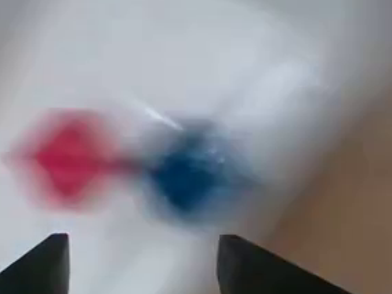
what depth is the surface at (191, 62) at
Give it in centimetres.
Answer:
Somewhere near 19.6 cm.
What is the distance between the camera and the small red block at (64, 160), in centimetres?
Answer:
Maybe 20.4 cm.
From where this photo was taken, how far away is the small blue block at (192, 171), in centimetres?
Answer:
Roughly 19.7 cm.
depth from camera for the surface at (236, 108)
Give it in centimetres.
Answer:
About 19.4 cm from the camera.
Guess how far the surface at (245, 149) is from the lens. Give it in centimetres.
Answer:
19.4 cm, roughly.
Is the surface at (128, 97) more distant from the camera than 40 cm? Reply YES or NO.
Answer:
NO.
